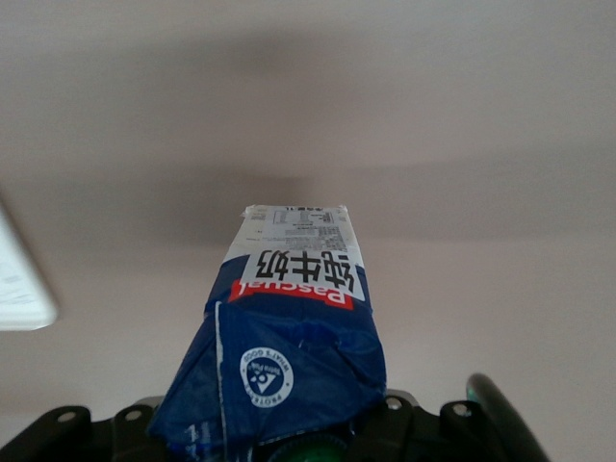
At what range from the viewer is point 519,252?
403mm

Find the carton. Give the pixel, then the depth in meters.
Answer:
[289, 337], 0.113 meters

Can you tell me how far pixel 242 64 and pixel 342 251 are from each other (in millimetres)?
236

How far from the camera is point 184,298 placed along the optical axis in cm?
47.6

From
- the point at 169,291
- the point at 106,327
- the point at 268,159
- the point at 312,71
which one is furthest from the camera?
the point at 106,327

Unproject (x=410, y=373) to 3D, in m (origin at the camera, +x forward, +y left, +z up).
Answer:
(0.514, -0.139, -0.196)

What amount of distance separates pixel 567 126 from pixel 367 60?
0.628 feet

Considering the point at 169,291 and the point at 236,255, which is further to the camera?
the point at 169,291

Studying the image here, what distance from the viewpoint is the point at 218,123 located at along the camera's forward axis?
0.358 metres

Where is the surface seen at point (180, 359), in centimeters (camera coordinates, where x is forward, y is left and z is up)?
(53.5, 18.7, -18.3)

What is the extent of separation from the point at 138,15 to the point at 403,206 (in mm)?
300

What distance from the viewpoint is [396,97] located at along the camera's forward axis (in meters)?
0.333

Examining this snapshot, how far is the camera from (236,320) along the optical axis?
0.375 ft

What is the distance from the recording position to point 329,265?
0.156 m

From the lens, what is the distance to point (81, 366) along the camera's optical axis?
0.563 meters

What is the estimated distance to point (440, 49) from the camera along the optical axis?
311mm

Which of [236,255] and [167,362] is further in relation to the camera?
[167,362]

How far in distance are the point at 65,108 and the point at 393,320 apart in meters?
0.427
